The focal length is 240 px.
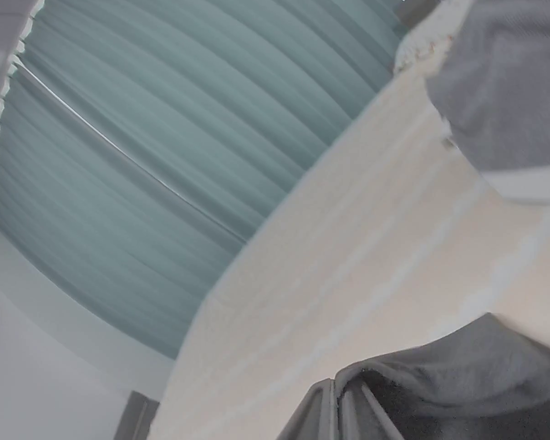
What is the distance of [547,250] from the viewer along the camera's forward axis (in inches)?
3.13

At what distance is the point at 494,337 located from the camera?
0.077m

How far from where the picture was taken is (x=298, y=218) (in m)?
0.622

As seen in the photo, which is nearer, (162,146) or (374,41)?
(374,41)

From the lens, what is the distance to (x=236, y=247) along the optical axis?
5.319 feet

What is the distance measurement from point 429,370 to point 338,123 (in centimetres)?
137.7

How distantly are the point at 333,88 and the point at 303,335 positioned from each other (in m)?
1.326

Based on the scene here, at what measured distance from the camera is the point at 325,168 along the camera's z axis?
2.436 feet

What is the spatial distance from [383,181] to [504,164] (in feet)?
0.681

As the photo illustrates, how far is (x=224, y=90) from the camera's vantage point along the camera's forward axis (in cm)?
127.0

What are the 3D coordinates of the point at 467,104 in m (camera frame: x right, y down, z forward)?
(0.147, -0.102, 0.143)

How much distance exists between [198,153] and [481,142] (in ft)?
4.743

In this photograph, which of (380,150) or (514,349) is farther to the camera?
(380,150)

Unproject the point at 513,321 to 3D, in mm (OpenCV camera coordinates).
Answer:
(128, 52, 78)

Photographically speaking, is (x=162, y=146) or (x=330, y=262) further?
(x=162, y=146)

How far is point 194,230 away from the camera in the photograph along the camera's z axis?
62.87 inches

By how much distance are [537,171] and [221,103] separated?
1429mm

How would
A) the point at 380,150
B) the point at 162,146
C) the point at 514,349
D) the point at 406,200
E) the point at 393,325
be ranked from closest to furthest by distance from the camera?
the point at 514,349 < the point at 393,325 < the point at 406,200 < the point at 380,150 < the point at 162,146

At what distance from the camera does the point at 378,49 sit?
1118 millimetres

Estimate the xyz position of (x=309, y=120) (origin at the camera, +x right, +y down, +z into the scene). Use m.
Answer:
(0.174, -0.563, 1.291)

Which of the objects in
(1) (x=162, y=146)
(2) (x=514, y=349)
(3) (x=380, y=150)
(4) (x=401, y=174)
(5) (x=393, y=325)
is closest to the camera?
(2) (x=514, y=349)

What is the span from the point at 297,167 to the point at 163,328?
1838 mm

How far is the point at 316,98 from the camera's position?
1.244m
